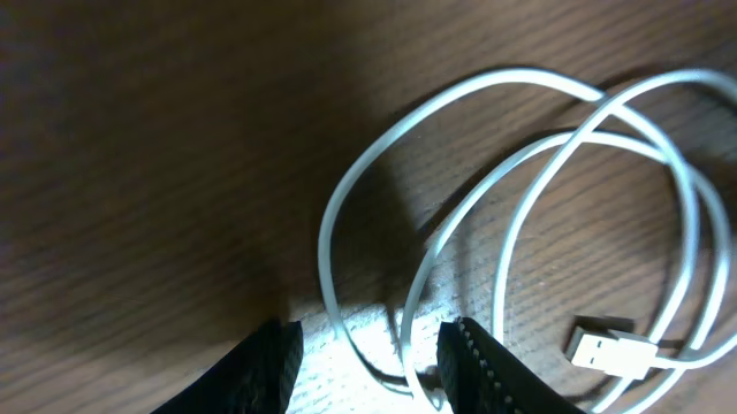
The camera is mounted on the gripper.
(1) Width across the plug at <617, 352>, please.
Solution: I'd estimate 1.5 cm.
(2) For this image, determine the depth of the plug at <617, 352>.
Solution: Estimated at 11.9 cm.
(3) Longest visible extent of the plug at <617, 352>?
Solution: 2.8 cm, roughly.
